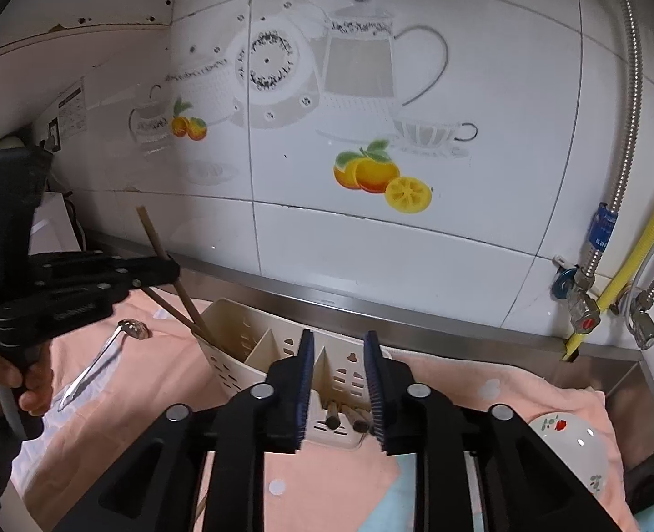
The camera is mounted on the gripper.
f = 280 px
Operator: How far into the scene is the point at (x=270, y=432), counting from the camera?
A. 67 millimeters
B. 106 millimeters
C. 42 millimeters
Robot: A.
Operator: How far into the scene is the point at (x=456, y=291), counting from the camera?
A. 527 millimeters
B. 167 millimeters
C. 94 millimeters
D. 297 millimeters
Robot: D.
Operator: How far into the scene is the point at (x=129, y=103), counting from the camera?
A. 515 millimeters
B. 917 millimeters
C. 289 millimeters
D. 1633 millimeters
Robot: C.
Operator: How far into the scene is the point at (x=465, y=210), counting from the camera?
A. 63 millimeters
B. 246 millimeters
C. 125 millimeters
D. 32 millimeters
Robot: B.
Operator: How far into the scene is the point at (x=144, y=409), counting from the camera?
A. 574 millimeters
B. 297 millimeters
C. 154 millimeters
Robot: B.
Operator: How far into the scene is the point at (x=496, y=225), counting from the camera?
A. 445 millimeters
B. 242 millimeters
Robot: B.
